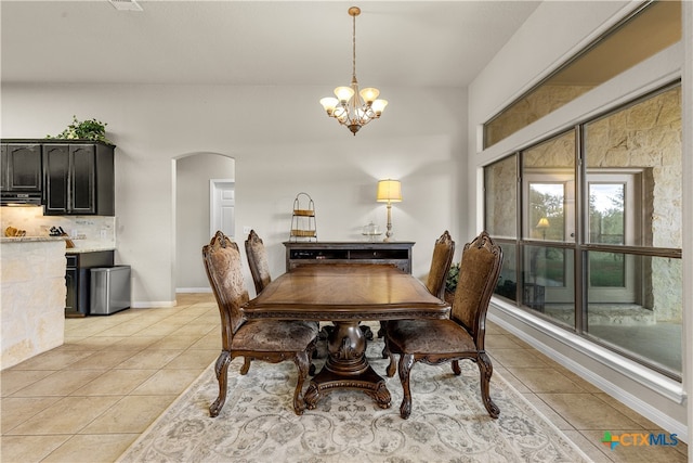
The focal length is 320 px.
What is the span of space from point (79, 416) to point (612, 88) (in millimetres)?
3960

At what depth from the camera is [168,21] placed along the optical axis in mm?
3195

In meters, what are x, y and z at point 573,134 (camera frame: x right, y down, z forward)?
(1.88, -0.80, 2.63)

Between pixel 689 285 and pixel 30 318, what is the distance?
15.0 feet

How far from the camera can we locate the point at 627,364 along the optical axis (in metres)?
2.02

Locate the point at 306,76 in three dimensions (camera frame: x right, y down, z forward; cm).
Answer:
(-54, -213, 436)

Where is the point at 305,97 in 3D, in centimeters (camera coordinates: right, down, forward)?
(-59, -195, 461)

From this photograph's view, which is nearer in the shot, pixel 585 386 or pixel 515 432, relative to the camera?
pixel 515 432

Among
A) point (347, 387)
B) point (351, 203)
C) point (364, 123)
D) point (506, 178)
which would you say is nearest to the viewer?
point (347, 387)

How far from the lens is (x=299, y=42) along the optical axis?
354cm

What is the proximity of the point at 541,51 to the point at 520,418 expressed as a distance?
3.08 m

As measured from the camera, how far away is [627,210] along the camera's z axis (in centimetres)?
213

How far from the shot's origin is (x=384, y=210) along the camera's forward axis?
465 cm

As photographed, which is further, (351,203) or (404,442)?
(351,203)

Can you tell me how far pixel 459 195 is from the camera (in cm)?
468

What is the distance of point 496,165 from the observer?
4094 mm

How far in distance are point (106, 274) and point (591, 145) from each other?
5427mm

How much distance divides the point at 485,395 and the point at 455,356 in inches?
11.6

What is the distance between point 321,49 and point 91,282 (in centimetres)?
411

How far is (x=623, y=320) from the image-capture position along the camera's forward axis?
2189 millimetres

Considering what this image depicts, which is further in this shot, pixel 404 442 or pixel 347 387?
pixel 347 387

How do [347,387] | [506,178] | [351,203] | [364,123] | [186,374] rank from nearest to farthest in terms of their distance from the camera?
[347,387], [186,374], [364,123], [506,178], [351,203]

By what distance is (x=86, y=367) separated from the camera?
2.55m
